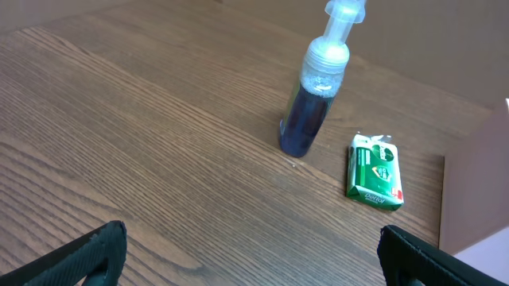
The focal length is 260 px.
- Would reaching the green-and-white Dettol pack require the gripper fingertips to move farther than 100mm in a straight line? Yes or no?
- yes
- Is the direct distance between the bottle and the gripper's fingertips at most 120mm? Yes or no?
- no
